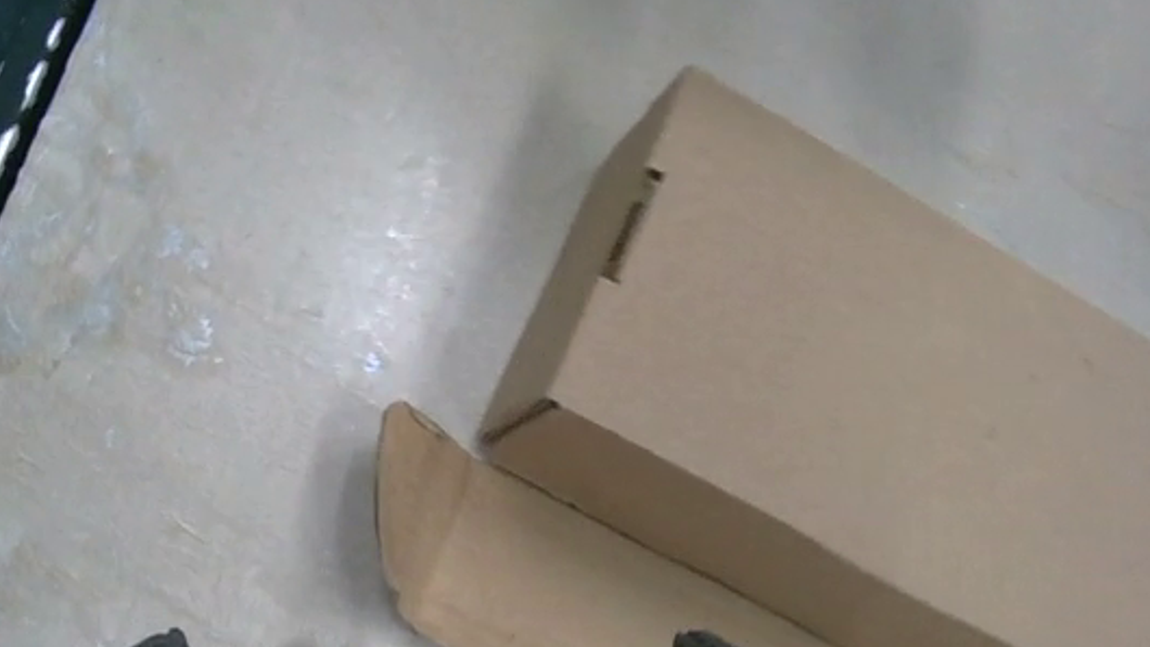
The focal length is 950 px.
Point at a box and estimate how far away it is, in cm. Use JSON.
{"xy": [814, 396], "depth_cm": 21.2}
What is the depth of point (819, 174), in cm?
22.3
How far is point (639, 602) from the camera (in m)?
0.250
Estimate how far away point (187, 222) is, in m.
0.239
